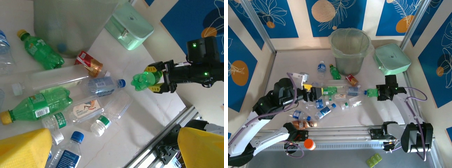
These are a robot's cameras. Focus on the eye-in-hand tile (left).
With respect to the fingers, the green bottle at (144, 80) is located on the right.
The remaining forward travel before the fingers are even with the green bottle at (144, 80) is 35.3 cm.
